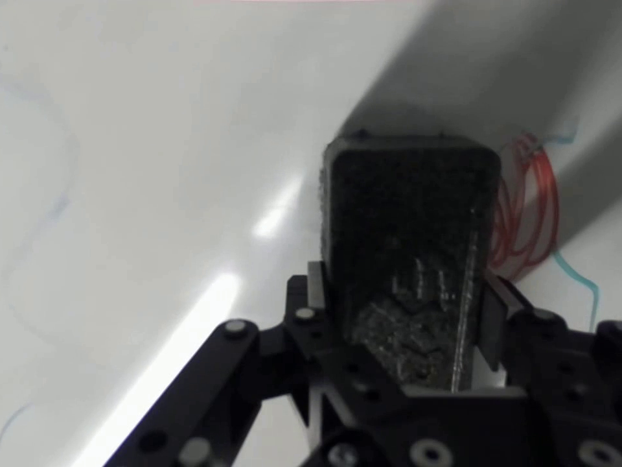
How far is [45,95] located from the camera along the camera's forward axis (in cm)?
16.2

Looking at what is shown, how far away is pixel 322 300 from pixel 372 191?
0.04 m

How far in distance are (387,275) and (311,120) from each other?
0.06m

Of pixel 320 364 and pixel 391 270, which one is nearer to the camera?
pixel 320 364

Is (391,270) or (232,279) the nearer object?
(391,270)

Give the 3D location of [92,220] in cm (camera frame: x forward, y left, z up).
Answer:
(17.9, 8.9, 0.5)

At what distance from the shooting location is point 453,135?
0.510ft

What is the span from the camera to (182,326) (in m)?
0.19

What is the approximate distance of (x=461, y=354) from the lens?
0.477ft

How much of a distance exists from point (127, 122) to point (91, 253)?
5.9 centimetres

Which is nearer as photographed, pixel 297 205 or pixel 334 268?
pixel 334 268

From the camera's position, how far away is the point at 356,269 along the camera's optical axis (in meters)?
0.14

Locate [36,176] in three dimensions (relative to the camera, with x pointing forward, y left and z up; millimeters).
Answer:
(174, 108, 23)

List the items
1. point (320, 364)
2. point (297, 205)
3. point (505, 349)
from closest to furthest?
point (320, 364) → point (505, 349) → point (297, 205)

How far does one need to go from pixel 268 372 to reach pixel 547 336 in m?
0.07

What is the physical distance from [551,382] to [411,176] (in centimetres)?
6.5

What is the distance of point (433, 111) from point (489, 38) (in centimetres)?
2.8

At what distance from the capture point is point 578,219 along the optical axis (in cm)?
15.8

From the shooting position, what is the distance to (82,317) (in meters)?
0.20

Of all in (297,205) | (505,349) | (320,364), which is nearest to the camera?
(320,364)

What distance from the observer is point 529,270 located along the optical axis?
166 mm

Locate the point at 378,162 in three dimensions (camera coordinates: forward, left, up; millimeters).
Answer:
(130, -20, 21)

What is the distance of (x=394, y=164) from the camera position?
0.13 metres
